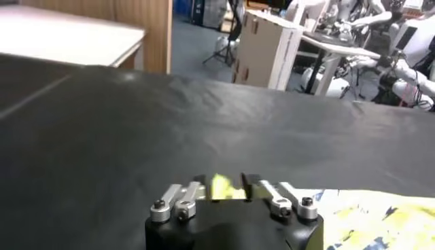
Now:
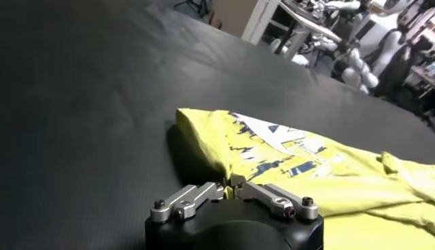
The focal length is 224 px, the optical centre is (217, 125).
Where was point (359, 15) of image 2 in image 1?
[394, 25]
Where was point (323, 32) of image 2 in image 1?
[356, 53]
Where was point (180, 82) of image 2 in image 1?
[205, 157]
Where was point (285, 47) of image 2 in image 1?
[319, 75]
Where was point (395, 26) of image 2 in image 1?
out of view
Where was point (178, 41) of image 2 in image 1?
[201, 109]
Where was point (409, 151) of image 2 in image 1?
out of view
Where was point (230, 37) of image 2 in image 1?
[255, 89]
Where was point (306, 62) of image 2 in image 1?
[346, 83]
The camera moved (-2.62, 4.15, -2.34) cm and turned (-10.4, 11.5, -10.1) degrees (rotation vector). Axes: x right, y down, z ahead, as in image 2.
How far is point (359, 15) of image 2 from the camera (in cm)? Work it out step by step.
Match in image 1: (394, 25)
Lens distortion: small
Corrected for the turn = (394, 25) rotated by (10.4, -11.5, 10.1) degrees = (358, 18)
Shift in y = 18 − 15 = 3 px, too small to triangulate
Depth ≈ 197.5 cm
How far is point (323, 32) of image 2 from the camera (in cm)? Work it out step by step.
Match in image 1: (356, 53)
Lens distortion: small
Corrected for the turn = (356, 53) rotated by (10.4, -11.5, 10.1) degrees = (320, 37)
Shift in y = 37 − 32 = 5 px, too small to triangulate
Depth ≈ 137.7 cm
